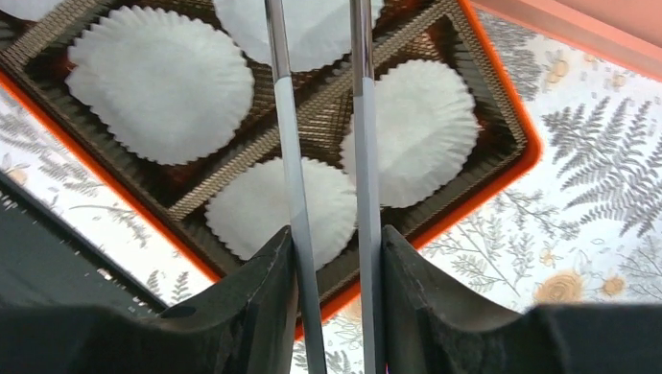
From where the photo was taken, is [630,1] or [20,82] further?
[630,1]

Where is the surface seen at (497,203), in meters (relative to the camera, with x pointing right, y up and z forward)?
(0.129, -0.013, 0.317)

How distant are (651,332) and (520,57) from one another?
0.942ft

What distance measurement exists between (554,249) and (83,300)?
0.36 metres

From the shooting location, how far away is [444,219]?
25.0cm

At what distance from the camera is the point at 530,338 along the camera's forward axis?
0.108ft

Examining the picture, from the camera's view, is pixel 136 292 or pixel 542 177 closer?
pixel 136 292

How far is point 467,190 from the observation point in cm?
25.7

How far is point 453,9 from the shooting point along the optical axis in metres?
0.21

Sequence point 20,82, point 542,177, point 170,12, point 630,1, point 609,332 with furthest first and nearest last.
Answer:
point 542,177 → point 630,1 → point 170,12 → point 20,82 → point 609,332

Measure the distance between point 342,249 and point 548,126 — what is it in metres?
0.18

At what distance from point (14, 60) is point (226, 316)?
20.7 cm

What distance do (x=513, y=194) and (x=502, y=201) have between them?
0.035ft

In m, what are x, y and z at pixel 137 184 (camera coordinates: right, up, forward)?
(-0.103, 0.001, 0.225)

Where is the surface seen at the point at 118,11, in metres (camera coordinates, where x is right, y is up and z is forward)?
(-0.111, 0.092, 0.217)

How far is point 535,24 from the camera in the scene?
0.27 metres

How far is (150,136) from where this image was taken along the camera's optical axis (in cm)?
24.4

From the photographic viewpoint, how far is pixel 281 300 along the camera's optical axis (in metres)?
0.09

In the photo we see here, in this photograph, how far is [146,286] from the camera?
29.5 centimetres

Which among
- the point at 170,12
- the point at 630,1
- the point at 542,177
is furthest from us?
the point at 542,177

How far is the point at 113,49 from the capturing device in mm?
228

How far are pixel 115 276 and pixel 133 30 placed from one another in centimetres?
16.5

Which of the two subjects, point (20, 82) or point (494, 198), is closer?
point (20, 82)
